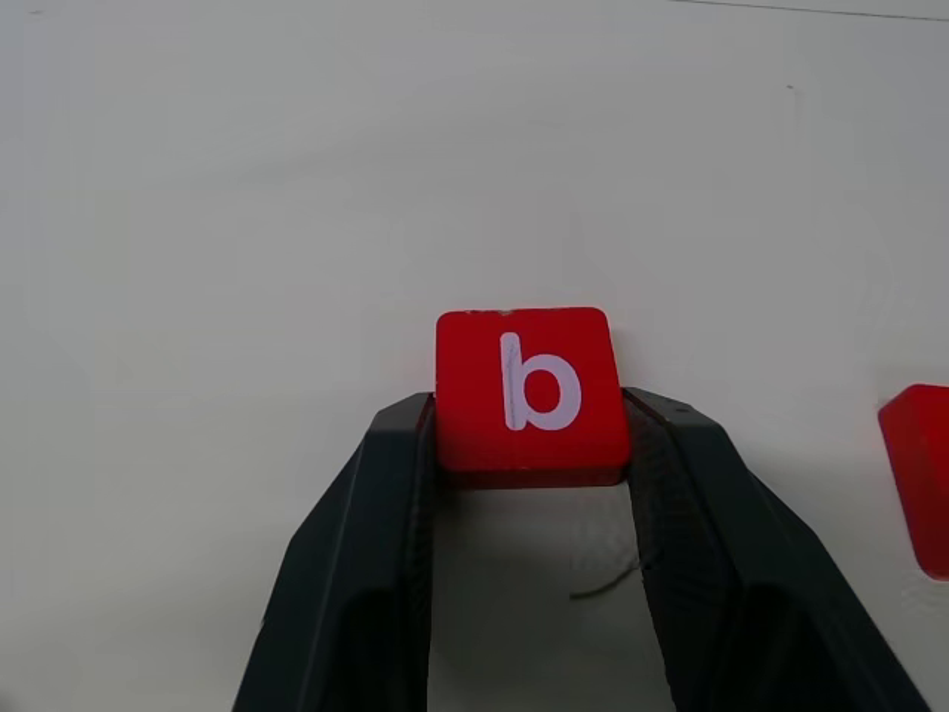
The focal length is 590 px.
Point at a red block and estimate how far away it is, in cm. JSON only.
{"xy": [528, 396], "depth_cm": 9.2}
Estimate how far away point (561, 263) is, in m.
0.136
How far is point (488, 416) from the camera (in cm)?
9.1
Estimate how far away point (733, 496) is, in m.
0.066
